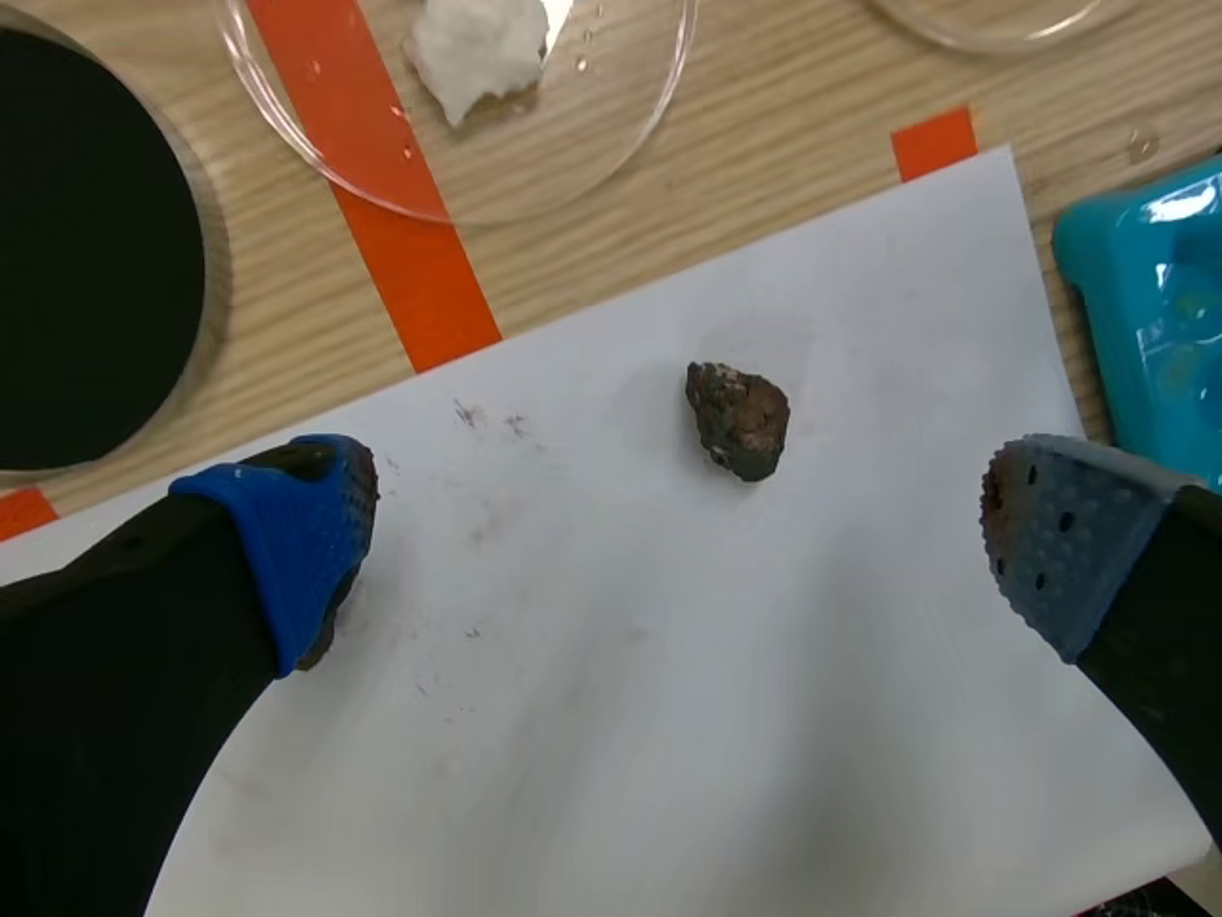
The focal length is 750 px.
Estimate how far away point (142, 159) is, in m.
0.14
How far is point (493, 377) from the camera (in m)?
0.16
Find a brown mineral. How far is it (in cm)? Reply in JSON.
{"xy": [739, 421], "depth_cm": 14.8}
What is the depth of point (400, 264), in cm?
15.5
